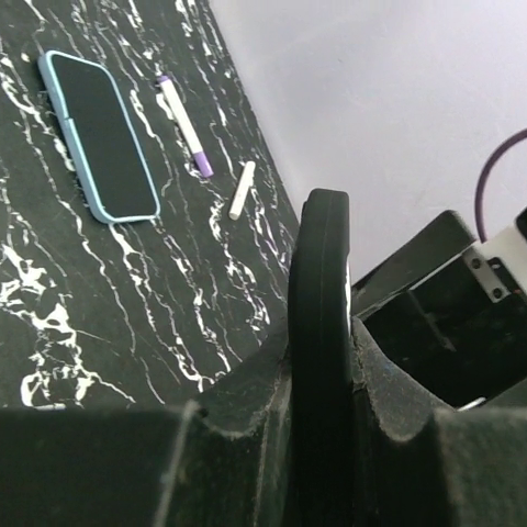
> What distance separates the phone located at (104,148) from the camera, in centimetres? Just the number.
41
> The phone located at (104,148) — how long is it, in centimetres? Just the number.
15
> camera to the light blue case distance pls
(Unit: centimetres) Just the number.
38
